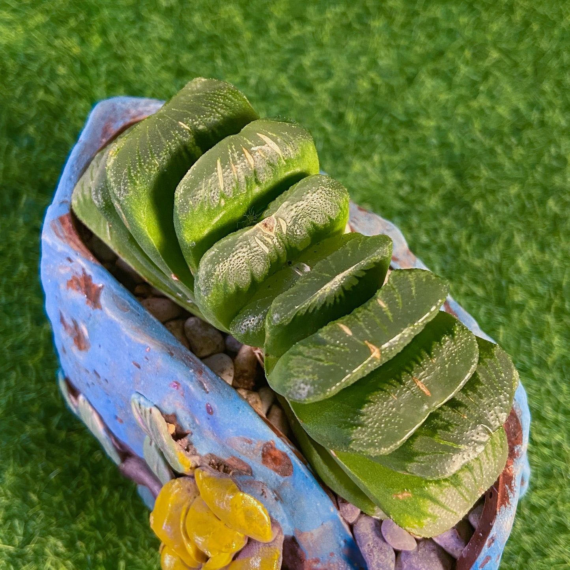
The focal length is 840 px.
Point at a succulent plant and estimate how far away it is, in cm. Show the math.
Location: (308, 303)
Edge pixels: (141, 122), (483, 488)
Size in pixels = sqrt((483 - 141)^2 + (488 - 122)^2) = 501 px
Physical size: about 8.5 cm
Depth = focal length * physical size / size in pixels = 840 * 8.5 / 501 = 14.3 cm
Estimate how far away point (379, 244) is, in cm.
14.0
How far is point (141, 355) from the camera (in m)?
0.165
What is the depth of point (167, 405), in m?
0.163
